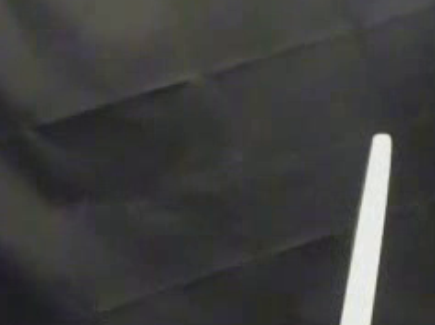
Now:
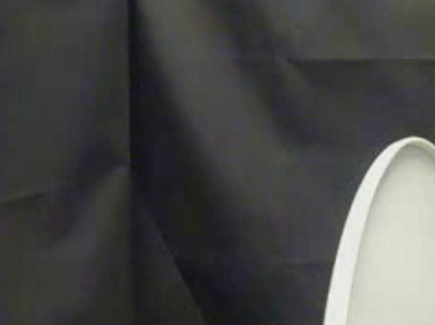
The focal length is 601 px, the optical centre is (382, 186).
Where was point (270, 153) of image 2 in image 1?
[45, 217]
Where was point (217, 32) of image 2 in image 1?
out of view
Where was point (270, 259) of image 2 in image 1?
[83, 314]
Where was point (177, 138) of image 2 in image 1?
out of view
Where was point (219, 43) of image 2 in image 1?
out of view
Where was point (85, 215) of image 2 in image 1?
out of view
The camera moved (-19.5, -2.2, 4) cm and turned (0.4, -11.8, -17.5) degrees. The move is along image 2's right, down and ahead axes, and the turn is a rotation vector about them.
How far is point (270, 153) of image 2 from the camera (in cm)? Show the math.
Match in image 1: (45, 217)
Lens distortion: too large to triangulate
Depth by eye: about 103.8 cm
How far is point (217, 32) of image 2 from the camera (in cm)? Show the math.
Match in image 1: out of view, so can't triangulate
Depth by eye: about 98.8 cm
